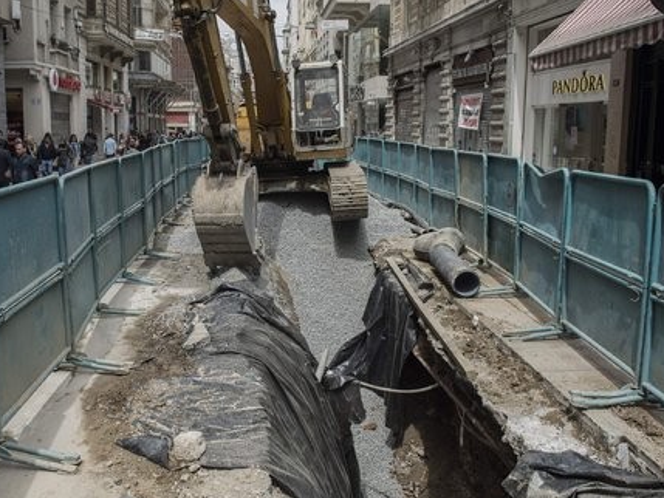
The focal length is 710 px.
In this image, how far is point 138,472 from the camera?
3962 mm

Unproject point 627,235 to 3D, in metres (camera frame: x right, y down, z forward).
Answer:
(2.24, -0.10, 5.62)

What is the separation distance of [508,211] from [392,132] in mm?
23425

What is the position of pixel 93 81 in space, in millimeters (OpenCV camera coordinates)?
(-10991, -7747, 32007)

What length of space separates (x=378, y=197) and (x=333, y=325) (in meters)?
7.74

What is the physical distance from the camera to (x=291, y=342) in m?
6.50

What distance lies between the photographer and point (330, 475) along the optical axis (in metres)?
5.10

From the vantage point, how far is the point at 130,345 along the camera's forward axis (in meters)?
6.17

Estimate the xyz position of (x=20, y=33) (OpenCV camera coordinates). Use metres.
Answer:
(-10.25, -7.12, 22.66)

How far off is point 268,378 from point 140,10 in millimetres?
46641

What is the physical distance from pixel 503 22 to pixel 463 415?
535 inches

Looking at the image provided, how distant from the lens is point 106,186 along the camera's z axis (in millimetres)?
7599

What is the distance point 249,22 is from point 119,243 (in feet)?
12.0

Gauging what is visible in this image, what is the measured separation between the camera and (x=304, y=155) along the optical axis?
12.7 meters

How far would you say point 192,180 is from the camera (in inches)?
708

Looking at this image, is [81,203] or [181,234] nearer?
[81,203]

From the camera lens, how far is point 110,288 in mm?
7951

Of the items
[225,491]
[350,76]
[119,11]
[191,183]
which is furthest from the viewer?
[350,76]

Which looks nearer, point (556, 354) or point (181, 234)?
point (556, 354)

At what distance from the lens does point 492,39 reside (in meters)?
18.7

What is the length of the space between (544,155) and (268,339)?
41.5ft

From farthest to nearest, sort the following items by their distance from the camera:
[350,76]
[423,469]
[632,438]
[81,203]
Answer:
1. [350,76]
2. [423,469]
3. [81,203]
4. [632,438]

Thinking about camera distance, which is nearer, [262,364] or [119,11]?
[262,364]
